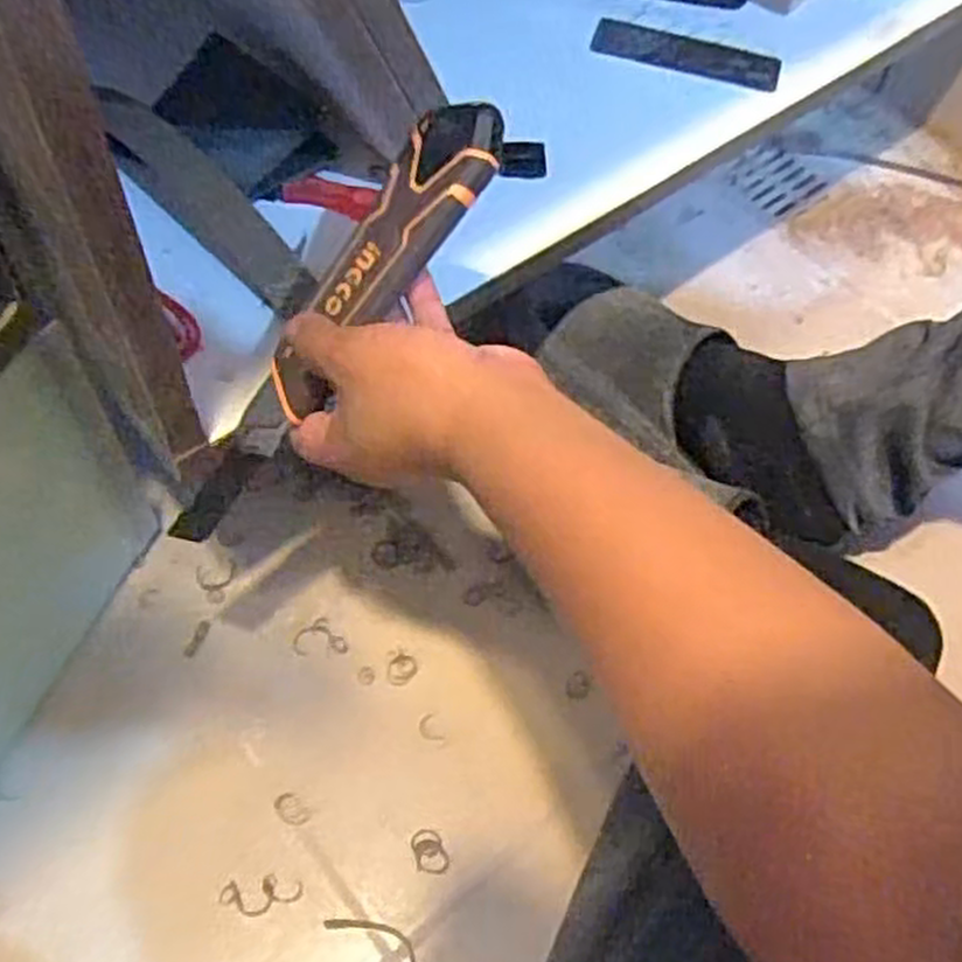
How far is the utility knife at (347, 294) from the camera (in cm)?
45.4
